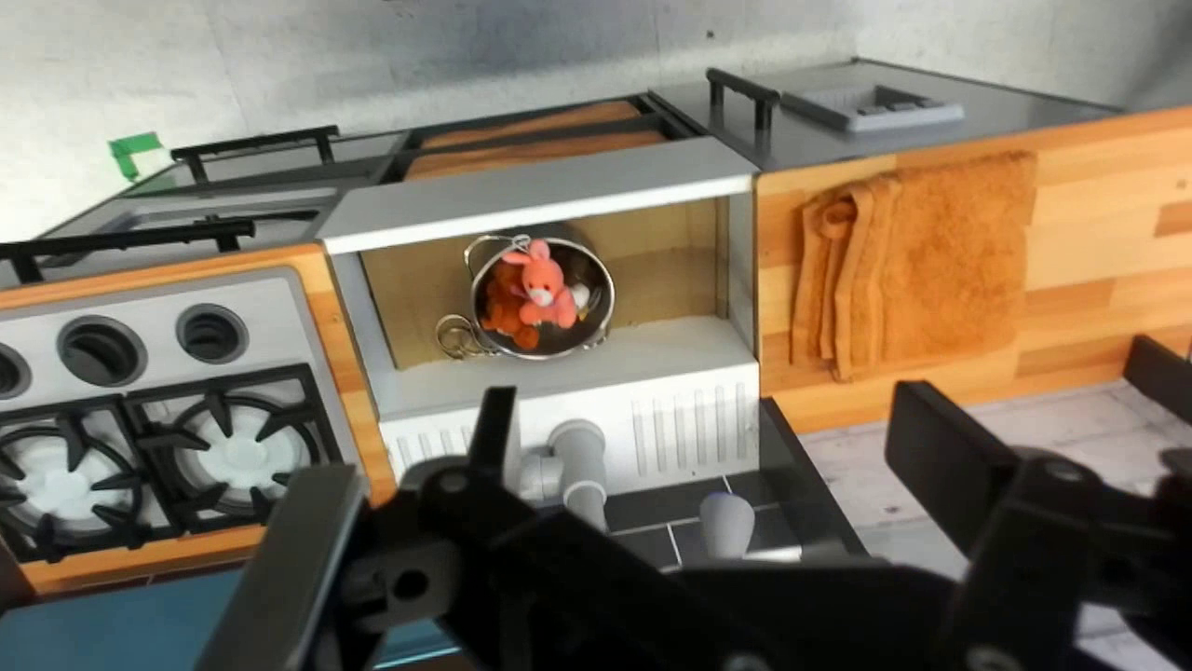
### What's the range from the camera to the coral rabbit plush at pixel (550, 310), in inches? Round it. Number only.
23

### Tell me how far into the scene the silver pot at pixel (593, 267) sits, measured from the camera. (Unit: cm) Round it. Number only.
59

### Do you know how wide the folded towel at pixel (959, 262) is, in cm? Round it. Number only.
18

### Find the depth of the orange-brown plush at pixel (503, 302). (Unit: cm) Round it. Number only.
59

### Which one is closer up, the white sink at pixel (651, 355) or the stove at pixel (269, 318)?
stove

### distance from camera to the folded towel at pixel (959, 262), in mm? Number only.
539

